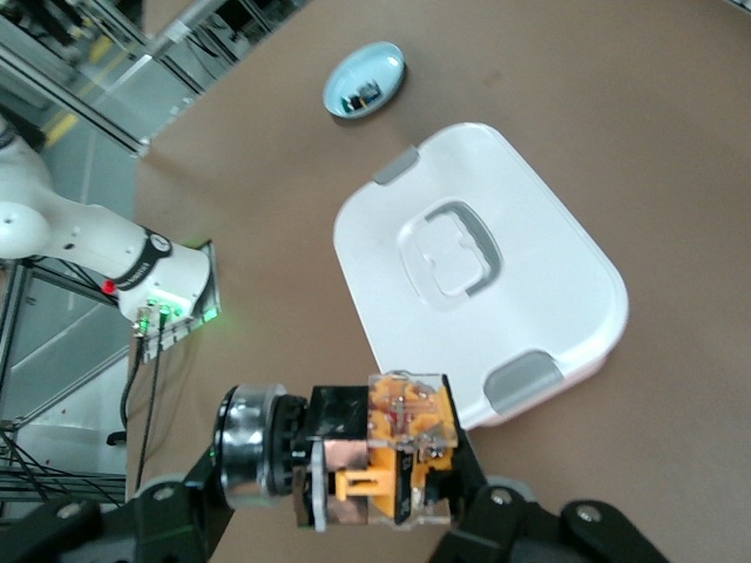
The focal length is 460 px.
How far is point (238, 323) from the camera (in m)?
0.826
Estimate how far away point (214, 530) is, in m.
0.123
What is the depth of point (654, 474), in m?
0.439
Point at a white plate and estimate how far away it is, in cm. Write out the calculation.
Pixel: (377, 63)
Endpoints: (332, 114), (398, 48)
Size in pixels = sqrt((398 - 332)^2 + (114 - 48)^2) = 93 px
Actual size: about 18.1 cm
Depth = focal length * actual size / size in pixels = 460 * 18.1 / 93 = 89.5 cm
